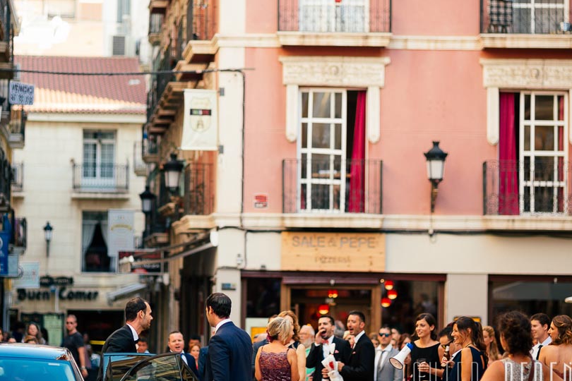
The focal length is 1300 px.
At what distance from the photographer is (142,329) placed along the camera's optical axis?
1281 centimetres

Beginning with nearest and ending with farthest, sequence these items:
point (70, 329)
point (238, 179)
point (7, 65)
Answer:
point (70, 329) → point (238, 179) → point (7, 65)

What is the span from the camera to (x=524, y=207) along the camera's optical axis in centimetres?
2609

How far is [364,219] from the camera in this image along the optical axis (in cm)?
2537

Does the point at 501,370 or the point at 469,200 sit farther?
the point at 469,200

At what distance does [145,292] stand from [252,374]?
40456mm

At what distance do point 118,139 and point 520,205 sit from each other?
33.3 meters

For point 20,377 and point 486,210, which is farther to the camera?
point 486,210

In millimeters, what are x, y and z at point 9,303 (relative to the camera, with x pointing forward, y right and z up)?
(52529, -11192, -4589)

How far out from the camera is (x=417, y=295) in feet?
86.2

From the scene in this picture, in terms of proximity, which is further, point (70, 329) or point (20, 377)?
point (70, 329)

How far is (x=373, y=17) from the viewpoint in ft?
85.2

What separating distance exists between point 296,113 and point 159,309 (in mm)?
21814

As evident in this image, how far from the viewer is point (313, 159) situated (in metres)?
26.2

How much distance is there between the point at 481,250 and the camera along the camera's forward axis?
26056 mm

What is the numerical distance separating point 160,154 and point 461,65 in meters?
20.6

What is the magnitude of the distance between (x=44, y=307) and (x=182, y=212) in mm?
25532

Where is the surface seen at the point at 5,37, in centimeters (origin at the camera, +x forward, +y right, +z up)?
(3119, -675, 370)

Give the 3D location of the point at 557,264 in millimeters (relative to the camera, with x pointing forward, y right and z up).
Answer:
(26108, 5410, -1485)

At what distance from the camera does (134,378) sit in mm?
11504

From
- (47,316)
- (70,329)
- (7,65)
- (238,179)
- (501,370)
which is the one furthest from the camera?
(47,316)

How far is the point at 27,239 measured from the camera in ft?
182

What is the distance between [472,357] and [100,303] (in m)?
44.7
